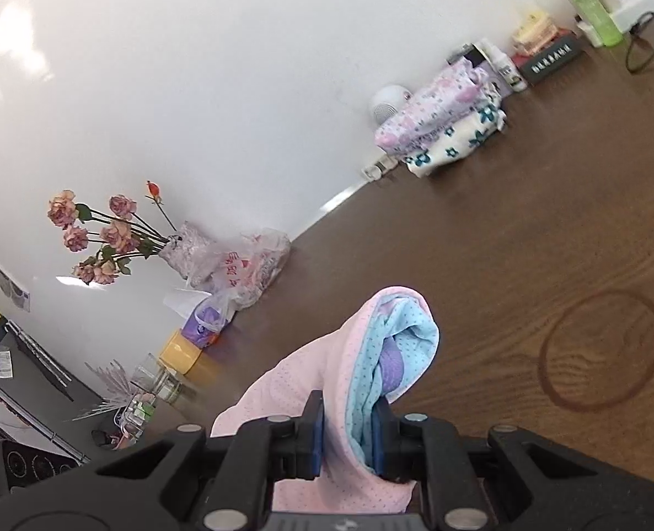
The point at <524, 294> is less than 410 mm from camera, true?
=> Yes
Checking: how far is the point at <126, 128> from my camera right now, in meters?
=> About 0.947 m
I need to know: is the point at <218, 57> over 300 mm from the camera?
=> Yes
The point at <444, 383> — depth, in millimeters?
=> About 259 mm
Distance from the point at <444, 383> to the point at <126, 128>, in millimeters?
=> About 1016 mm
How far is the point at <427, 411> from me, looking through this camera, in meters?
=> About 0.253 m
